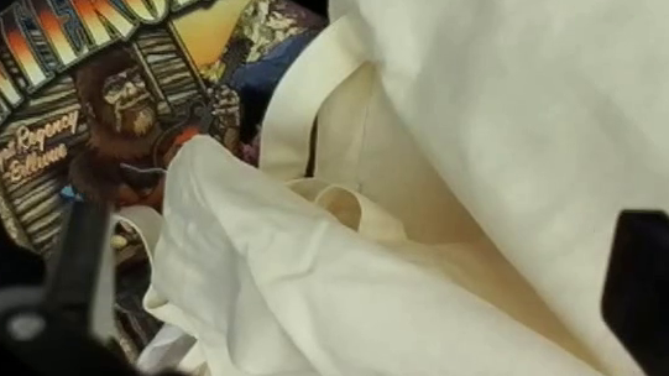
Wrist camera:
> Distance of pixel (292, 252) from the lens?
33.6 centimeters
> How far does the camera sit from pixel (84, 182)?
47.6 centimeters
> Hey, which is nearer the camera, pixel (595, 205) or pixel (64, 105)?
pixel (595, 205)
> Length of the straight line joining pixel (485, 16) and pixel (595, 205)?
8.3 centimeters
